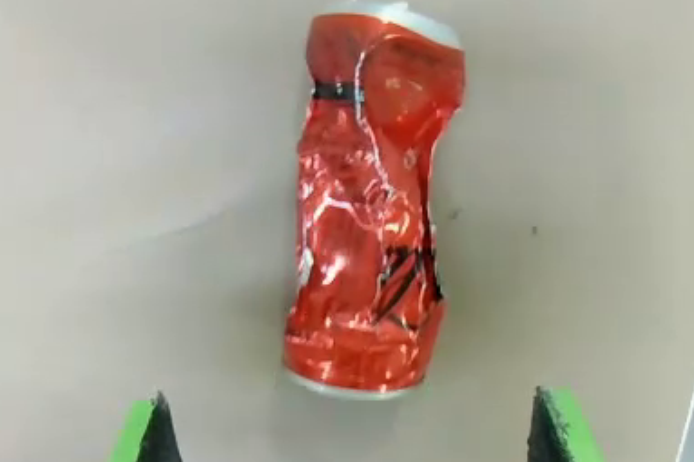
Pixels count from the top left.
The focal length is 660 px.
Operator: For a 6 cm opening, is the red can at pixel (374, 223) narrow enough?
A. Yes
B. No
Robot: A
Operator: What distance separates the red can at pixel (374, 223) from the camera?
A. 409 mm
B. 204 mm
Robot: B
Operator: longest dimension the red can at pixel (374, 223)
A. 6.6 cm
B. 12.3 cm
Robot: B
